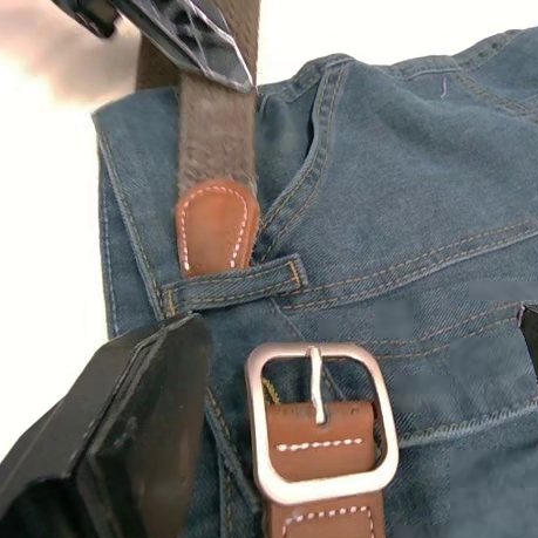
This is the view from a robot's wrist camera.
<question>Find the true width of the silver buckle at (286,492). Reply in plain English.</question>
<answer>I'd say 3.8 centimetres.</answer>
